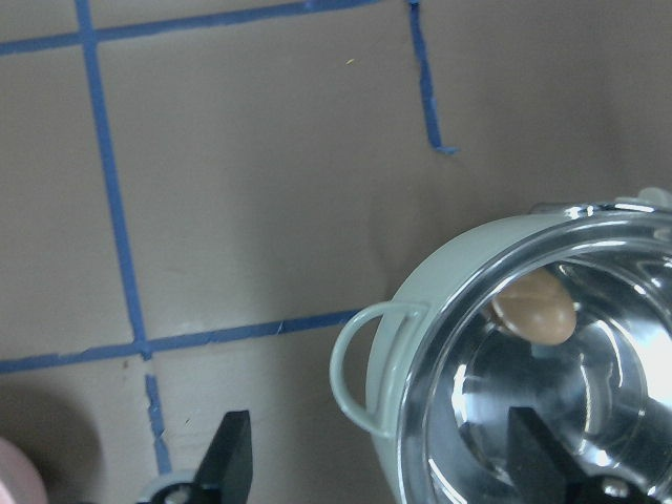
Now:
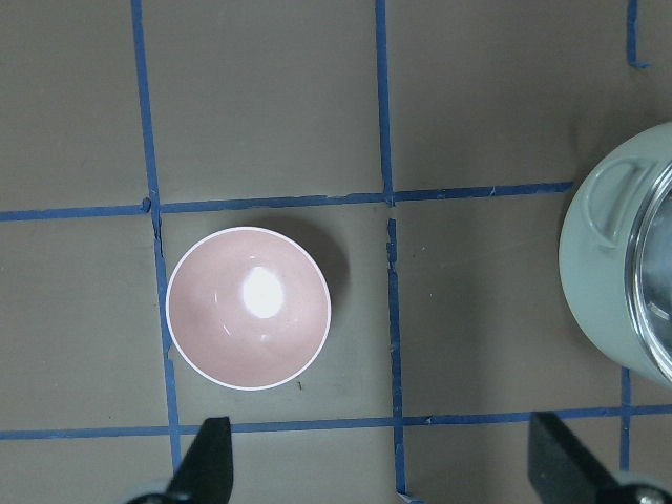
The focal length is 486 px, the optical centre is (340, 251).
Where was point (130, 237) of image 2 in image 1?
out of view
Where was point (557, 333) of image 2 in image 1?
hidden
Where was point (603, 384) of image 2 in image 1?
hidden
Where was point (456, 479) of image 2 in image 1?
out of view
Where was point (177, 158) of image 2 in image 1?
out of view
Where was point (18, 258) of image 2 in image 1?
out of view
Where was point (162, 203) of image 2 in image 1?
out of view
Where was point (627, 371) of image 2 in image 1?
hidden
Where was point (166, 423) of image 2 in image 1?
out of view
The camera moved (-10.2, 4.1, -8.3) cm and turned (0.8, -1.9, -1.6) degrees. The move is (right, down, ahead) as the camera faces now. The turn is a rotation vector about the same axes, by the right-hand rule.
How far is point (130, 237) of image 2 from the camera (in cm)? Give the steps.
Match in image 1: out of view, so can't triangulate
Estimated depth: about 50.2 cm
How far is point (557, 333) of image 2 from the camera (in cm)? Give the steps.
Match in image 1: hidden, so can't triangulate
Estimated depth: about 50.3 cm
